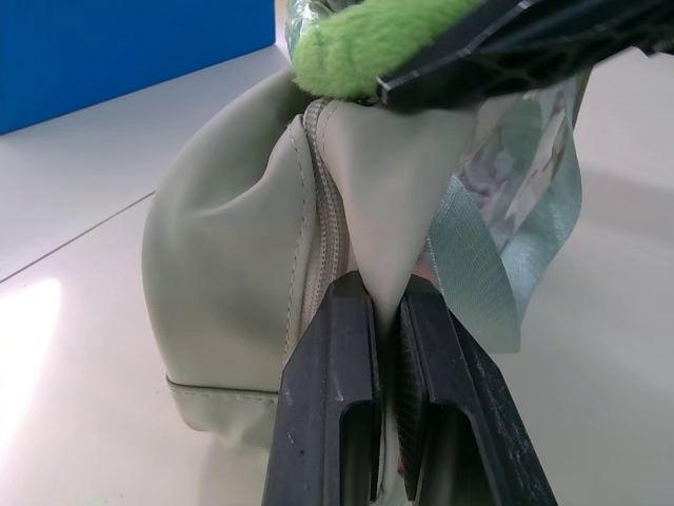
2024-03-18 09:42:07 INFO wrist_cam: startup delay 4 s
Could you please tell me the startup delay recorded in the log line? 4 s
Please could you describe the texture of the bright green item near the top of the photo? It has a fuzzy, fluffy texture.
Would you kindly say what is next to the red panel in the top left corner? The panel is blue, beside a white surface.
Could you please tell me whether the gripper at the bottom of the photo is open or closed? Closed on the bag's material
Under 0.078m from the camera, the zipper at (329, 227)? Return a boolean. false
